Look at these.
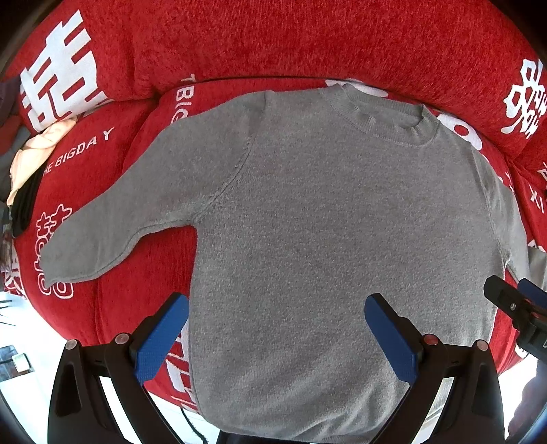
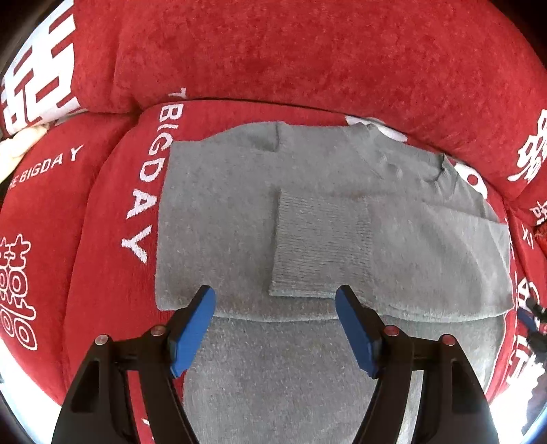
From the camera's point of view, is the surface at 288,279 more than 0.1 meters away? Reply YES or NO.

YES

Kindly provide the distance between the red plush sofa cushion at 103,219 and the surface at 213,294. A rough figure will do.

0.17 meters

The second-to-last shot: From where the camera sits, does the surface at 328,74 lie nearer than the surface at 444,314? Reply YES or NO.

NO

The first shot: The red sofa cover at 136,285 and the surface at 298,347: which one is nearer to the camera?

the surface at 298,347

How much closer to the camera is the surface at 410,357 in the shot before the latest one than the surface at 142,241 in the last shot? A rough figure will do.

0.10 meters

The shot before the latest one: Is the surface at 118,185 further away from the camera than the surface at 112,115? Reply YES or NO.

NO

